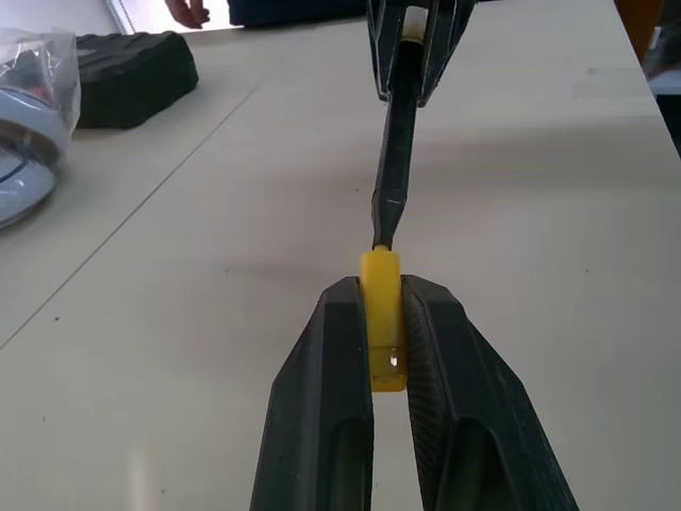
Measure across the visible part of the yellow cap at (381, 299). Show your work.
Physical size ≈ 3.3 cm
Endpoints: (377, 246), (388, 390)
Size in the image = √((388 - 377)² + (390 - 246)²) = 144 px
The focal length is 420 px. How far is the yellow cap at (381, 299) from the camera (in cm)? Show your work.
Distance from the camera = focal length · physical size / size in the image = 420 · 3.3 / 144 = 9.6 cm
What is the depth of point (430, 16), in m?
0.126
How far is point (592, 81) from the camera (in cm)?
38.2
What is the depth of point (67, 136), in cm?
35.5
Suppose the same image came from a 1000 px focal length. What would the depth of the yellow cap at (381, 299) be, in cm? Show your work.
Distance from the camera = focal length · physical size / size in the image = 1000 · 3.3 / 144 = 22.9 cm
